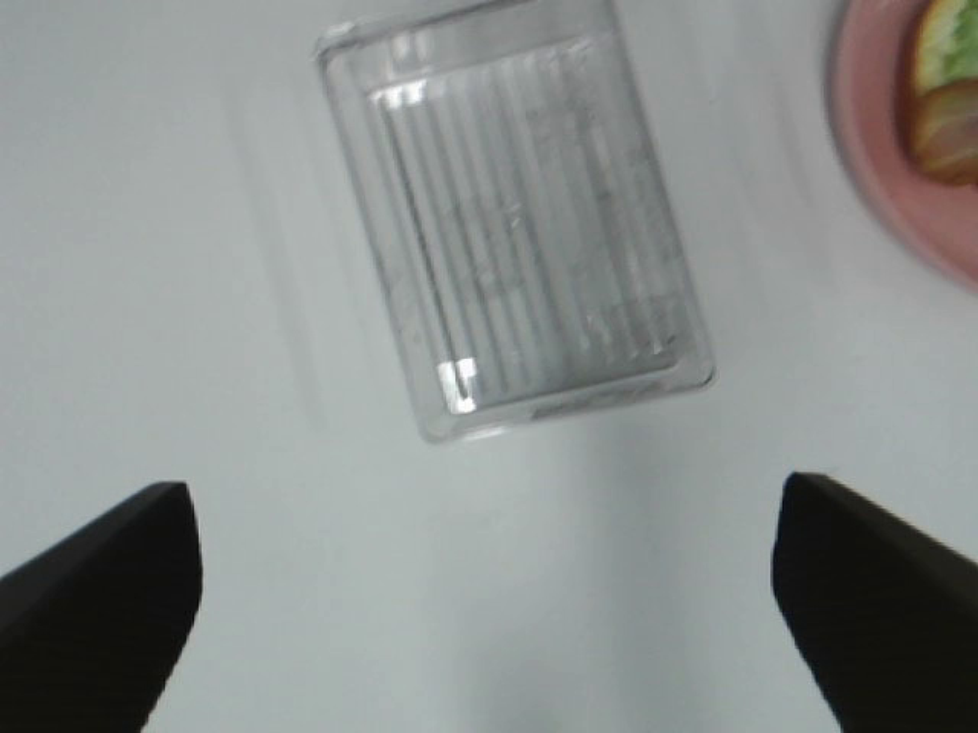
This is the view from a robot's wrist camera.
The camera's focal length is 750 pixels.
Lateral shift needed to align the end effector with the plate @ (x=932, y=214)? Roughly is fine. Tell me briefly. 21 centimeters right or so.
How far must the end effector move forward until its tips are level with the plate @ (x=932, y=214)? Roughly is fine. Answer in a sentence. The plate @ (x=932, y=214) is 24 centimeters ahead.
